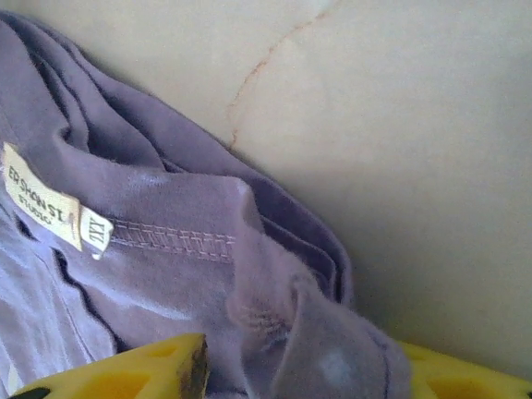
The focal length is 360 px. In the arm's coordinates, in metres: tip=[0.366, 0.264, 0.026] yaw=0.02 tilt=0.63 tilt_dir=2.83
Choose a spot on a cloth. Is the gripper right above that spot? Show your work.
Cloth: at (214, 253)
Where the gripper would land: (286, 351)
Gap right in the picture: about -0.016 m
Gap up in the picture: about 0.026 m
Picture right, in the arm's axes = (cos(yaw), sin(yaw)) = (cos(0.02), sin(0.02)) = (1.000, 0.020)
Picture up, in the arm's axes = (-sin(yaw), cos(yaw)) = (-0.020, 1.000)
Move = gap right * picture right + gap up * picture up = -0.016 * (1.000, 0.020) + 0.026 * (-0.020, 1.000) = (-0.017, 0.026) m
Goal = tip + move = (0.366, 0.264) + (-0.017, 0.026) = (0.349, 0.290) m
Distance to move = sqrt((-0.017)^2 + 0.026^2) = 0.031 m
Lined up (within 0.02 m)? 0.031 >= 0.02, so no
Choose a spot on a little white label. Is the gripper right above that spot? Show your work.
Little white label: at (54, 210)
Where the gripper would land: (286, 351)
Gap right in the picture: about -0.056 m
Gap up in the picture: about 0.035 m
Picture right, in the arm's axes = (cos(yaw), sin(yaw)) = (cos(0.02), sin(0.02)) = (1.000, 0.020)
Picture up, in the arm's axes = (-sin(yaw), cos(yaw)) = (-0.020, 1.000)
Move = gap right * picture right + gap up * picture up = -0.056 * (1.000, 0.020) + 0.035 * (-0.020, 1.000) = (-0.057, 0.034) m
Goal = tip + move = (0.366, 0.264) + (-0.057, 0.034) = (0.309, 0.298) m
Distance to move = sqrt((-0.057)^2 + 0.034^2) = 0.066 m
Lined up (within 0.02 m)? 0.066 >= 0.02, so no
